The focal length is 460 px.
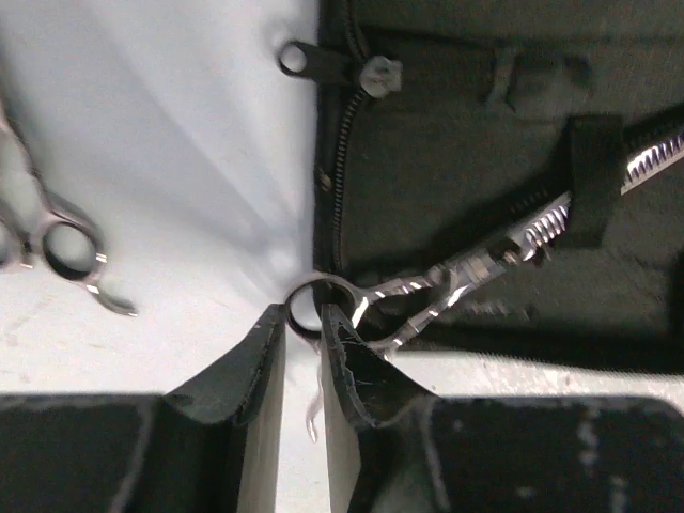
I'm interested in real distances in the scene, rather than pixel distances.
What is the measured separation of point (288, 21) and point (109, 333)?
0.133 metres

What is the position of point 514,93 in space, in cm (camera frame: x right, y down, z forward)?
(5.1, -4.9, 14.1)

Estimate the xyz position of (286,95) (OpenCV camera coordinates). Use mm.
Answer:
(-18, -51, 143)

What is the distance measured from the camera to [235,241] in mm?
163

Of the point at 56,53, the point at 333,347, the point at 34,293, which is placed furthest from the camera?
the point at 34,293

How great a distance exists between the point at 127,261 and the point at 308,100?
0.088 m

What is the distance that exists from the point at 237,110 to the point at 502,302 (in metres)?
0.113

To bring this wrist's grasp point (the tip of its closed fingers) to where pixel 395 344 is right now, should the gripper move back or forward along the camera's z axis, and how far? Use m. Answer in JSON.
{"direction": "forward", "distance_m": 0.024}

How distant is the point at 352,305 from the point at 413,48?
3.40 inches

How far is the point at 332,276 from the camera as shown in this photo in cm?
16.5

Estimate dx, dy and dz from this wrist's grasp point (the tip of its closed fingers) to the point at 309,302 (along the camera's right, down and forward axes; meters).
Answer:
(0.000, -0.002, 0.025)

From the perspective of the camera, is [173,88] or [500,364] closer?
[173,88]

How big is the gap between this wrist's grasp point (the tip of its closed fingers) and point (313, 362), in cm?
4.3

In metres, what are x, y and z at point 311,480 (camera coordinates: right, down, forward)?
(-0.014, 0.104, 0.211)

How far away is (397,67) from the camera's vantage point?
13.6 cm

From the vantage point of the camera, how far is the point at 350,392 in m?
0.079

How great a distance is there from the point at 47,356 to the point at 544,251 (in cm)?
19.6

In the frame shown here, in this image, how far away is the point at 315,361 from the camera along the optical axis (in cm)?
18.4

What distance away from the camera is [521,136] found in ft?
0.478

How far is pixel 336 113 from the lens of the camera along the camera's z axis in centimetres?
14.2

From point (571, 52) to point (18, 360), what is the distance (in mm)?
230

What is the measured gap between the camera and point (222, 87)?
0.142 m

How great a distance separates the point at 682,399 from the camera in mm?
196

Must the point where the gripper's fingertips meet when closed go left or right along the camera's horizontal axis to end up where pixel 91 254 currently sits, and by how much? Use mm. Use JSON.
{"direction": "left", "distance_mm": 80}

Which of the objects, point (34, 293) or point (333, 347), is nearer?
point (333, 347)

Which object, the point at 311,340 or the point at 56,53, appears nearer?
the point at 56,53

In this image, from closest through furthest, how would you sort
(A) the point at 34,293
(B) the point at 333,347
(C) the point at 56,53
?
(B) the point at 333,347
(C) the point at 56,53
(A) the point at 34,293
